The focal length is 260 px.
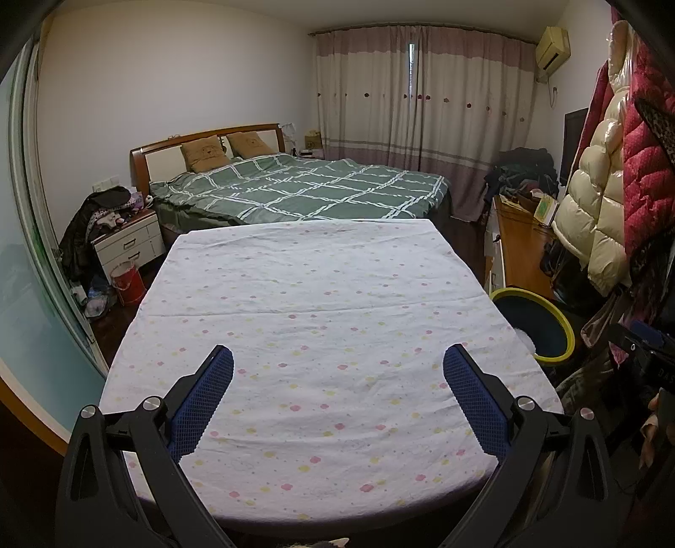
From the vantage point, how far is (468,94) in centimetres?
215.7

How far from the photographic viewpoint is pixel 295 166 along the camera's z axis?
7.929ft

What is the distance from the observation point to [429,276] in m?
0.465

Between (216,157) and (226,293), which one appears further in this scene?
(216,157)

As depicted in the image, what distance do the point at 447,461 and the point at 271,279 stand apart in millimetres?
384

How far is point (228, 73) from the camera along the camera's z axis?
1.997 m

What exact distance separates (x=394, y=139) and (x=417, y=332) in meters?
3.207

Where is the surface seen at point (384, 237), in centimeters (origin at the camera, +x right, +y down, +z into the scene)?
(11.2, -9.1, 58.1)

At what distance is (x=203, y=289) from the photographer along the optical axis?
16.39 inches

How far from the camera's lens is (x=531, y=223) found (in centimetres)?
135.3

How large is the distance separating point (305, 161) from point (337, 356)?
268.2 centimetres

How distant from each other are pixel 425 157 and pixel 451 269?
2.881 metres

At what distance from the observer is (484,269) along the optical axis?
6.370 ft

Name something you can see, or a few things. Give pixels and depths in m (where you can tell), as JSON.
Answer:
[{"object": "red bucket", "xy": [126, 280], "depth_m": 1.382}, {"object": "cloth", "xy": [320, 295], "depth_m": 0.412}, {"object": "bin", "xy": [563, 326]}, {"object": "white nightstand", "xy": [130, 242], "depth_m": 1.499}, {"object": "green checked cover", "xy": [303, 189], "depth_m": 1.628}]

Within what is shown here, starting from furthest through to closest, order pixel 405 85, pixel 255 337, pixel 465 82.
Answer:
pixel 405 85 > pixel 465 82 > pixel 255 337

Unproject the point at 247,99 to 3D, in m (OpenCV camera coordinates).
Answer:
(-1.016, -2.067, 2.365)

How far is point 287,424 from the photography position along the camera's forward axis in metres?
0.230

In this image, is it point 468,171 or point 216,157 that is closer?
point 216,157
